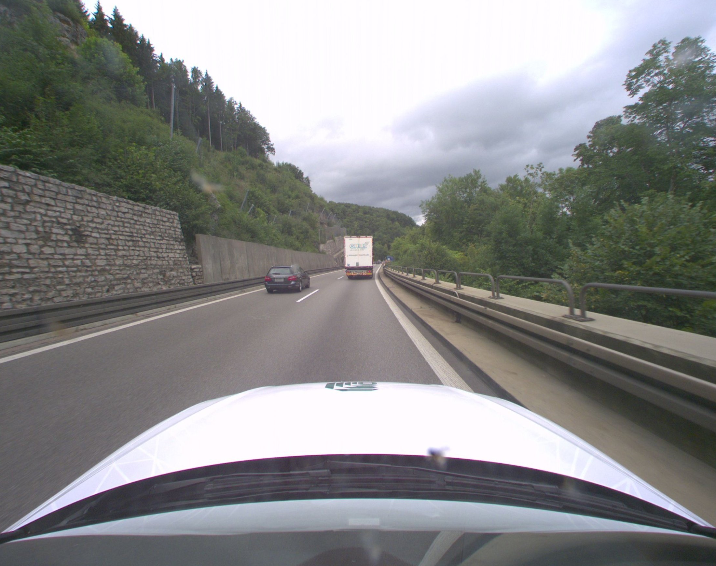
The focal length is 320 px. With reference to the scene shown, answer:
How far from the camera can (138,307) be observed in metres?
9.95

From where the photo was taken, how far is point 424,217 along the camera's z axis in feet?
240

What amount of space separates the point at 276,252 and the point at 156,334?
2177 centimetres

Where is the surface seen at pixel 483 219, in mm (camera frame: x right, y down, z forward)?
(19201, -9720, 48893)

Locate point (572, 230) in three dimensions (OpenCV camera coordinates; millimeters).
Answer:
(11319, -2781, 16995)

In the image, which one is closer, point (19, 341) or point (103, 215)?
point (19, 341)

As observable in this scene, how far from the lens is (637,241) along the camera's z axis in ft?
31.2

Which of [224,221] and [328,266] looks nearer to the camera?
[224,221]

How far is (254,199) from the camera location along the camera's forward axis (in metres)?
48.2

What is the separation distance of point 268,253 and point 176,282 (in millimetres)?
12898

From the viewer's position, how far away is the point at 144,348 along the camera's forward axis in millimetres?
5874

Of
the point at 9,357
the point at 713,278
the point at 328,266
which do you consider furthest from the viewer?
the point at 328,266

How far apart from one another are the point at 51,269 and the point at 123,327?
7.46 ft

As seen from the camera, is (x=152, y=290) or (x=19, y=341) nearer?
(x=19, y=341)

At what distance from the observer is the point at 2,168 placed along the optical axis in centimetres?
684

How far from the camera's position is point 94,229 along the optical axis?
9222mm

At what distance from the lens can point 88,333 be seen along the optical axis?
284 inches

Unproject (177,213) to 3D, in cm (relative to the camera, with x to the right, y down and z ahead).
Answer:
(-975, -368, 1641)

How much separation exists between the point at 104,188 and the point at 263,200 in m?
33.6

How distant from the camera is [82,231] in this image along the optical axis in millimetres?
8767

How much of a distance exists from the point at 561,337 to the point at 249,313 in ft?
28.4

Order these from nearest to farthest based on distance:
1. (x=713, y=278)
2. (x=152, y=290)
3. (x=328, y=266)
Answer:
(x=713, y=278)
(x=152, y=290)
(x=328, y=266)

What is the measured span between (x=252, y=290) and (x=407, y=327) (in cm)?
1444
